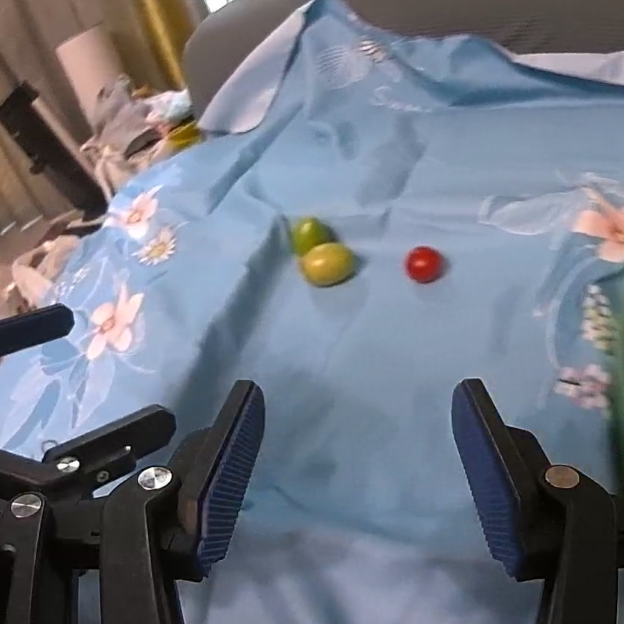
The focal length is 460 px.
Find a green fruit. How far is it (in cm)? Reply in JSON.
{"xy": [328, 266], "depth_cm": 37.7}
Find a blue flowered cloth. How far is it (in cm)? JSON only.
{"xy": [357, 599], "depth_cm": 18.8}
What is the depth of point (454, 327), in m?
0.327
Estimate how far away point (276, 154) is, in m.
0.586
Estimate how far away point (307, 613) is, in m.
0.180
